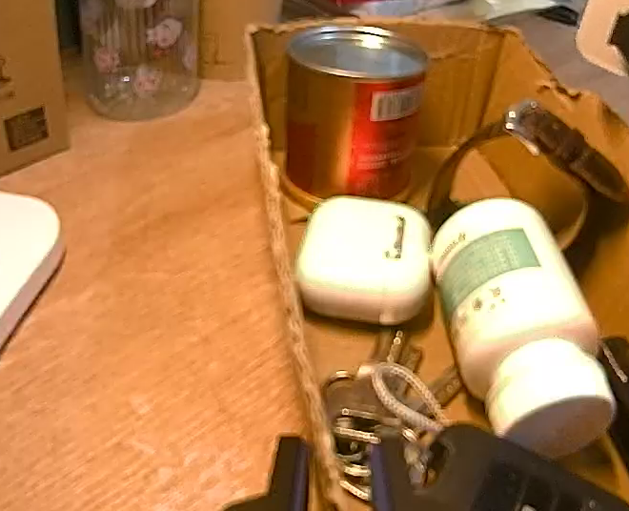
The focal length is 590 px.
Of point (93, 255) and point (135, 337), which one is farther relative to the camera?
point (93, 255)

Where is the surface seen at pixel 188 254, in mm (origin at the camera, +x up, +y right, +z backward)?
(1, -48, -220)

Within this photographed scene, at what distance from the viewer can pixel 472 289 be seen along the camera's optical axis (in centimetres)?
16.1

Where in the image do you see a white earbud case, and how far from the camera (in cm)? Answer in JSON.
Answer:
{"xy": [363, 257], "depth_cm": 18.7}

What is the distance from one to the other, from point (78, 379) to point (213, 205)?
0.10m

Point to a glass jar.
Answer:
[137,19]

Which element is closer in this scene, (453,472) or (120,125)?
(453,472)

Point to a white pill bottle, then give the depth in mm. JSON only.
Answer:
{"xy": [514, 315], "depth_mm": 150}

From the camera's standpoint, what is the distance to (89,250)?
0.717ft

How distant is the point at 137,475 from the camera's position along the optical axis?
0.489 feet

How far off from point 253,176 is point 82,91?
0.463 ft

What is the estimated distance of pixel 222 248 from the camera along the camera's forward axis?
0.22 metres

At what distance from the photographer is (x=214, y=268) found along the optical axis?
215 millimetres

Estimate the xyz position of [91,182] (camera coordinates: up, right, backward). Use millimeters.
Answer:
(35, -102, -253)

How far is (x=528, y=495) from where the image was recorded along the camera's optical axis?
0.415 feet

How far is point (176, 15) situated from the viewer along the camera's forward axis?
10.66 inches

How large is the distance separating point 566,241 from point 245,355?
0.393 feet

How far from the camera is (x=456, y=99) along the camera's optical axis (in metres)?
0.27

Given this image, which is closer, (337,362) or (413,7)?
(337,362)

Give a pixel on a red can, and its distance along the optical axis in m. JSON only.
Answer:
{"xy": [356, 114], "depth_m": 0.205}

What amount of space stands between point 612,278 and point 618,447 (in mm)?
62

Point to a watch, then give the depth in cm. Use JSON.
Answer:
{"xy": [566, 153], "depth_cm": 17.7}

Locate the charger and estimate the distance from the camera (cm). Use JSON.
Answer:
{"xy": [628, 5], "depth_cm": 15.2}
